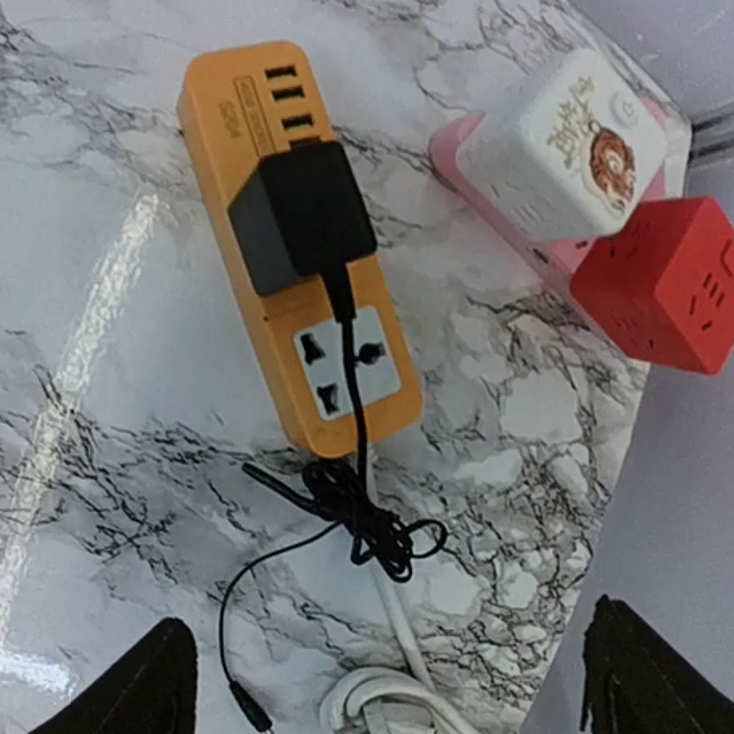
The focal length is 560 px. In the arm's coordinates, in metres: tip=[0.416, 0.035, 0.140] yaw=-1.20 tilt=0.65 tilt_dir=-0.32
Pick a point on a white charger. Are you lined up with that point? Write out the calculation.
White charger: pixel (569, 155)
Going straight down, the gripper lands at: (235, 508)
Error right in the image: about 0.093 m
Error up in the image: about 0.127 m
Image right, in the arm's axes = (cos(yaw), sin(yaw)) = (cos(-1.20), sin(-1.20)) = (0.362, -0.932)
Image up, in the arm's axes = (-sin(yaw), cos(yaw)) = (0.932, 0.362)
Move = error right * image right + error up * image up = 0.093 * (0.362, -0.932) + 0.127 * (0.932, 0.362) = (0.152, -0.041) m
New position = tip + move = (0.416, 0.035) + (0.152, -0.041) = (0.568, -0.006) m
Distance to move = sqrt(0.152^2 + (-0.041)^2) = 0.157 m
Lined up (within 0.02 m)? 0.157 >= 0.02, so no
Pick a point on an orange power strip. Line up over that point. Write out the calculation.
Orange power strip: pixel (250, 105)
Going straight down, the gripper lands at: (235, 508)
Error right in the image: about -0.003 m
Error up in the image: about 0.152 m
Image right, in the arm's axes = (cos(yaw), sin(yaw)) = (cos(-1.20), sin(-1.20)) = (0.362, -0.932)
Image up, in the arm's axes = (-sin(yaw), cos(yaw)) = (0.932, 0.362)
Move = error right * image right + error up * image up = -0.003 * (0.362, -0.932) + 0.152 * (0.932, 0.362) = (0.141, 0.058) m
New position = tip + move = (0.416, 0.035) + (0.141, 0.058) = (0.557, 0.093) m
Distance to move = sqrt(0.141^2 + 0.058^2) = 0.152 m
Lined up before moving (within 0.02 m)? 0.152 >= 0.02, so no
